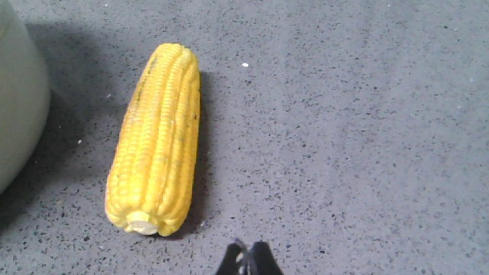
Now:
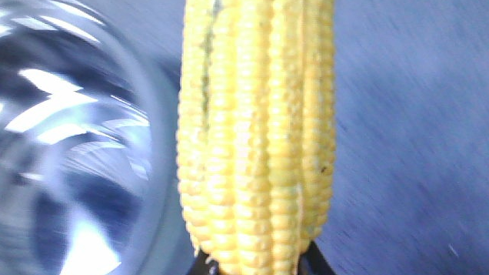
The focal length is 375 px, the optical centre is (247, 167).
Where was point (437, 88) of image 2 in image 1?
[257, 19]
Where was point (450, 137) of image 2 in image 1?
[271, 47]
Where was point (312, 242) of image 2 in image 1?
on the gripper
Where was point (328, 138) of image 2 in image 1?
moved
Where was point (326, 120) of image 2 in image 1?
moved
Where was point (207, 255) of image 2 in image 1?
moved
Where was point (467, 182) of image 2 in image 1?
[288, 74]
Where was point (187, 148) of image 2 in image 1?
moved
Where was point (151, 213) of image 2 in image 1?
out of view
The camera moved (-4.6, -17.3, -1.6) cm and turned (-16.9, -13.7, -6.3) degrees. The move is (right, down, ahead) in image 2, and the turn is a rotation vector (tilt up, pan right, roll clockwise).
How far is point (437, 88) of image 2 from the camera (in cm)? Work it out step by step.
Match in image 1: (257, 19)
Lens distortion: small
Corrected for the turn = (257, 19) rotated by (16.9, 13.7, 6.3) degrees = (388, -134)
Disparity in y = -134 - 88 = -222 px
Pixels from centre = -134 - 167 = -301 px
Depth = (focal length × move down - pixels from centre × move ahead) / disparity = (375 × (-17.3) - (-301) × (-1.6)) / (-222) = (-6487.5 - 481.6) / (-222) = -6969.1 / (-222) = 31.4 cm
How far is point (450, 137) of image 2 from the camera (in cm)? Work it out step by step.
Match in image 1: (271, 47)
Lens distortion: small
Corrected for the turn = (271, 47) rotated by (16.9, 13.7, 6.3) degrees = (400, -94)
Disparity in y = -94 - 137 = -231 px
Pixels from centre = -94 - 167 = -261 px
Depth = (focal length × move down - pixels from centre × move ahead) / disparity = (375 × (-17.3) - (-261) × (-1.6)) / (-231) = (-6487.5 - 417.6) / (-231) = -6905.1 / (-231) = 29.9 cm
